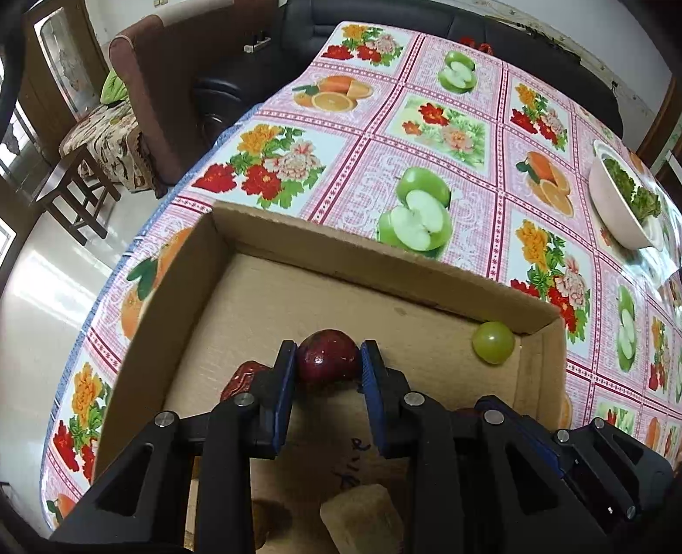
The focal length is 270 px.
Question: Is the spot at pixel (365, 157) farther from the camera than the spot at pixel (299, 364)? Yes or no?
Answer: Yes

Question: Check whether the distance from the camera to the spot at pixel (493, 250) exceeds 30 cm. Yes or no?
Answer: No

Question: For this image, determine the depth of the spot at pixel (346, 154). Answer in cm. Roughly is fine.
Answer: 20

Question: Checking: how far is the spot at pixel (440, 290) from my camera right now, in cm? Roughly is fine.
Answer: 13

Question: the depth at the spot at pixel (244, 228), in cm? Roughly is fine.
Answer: 13

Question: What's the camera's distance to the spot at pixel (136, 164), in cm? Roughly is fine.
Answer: 101

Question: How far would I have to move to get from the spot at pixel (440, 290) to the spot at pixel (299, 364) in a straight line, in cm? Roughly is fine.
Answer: 8

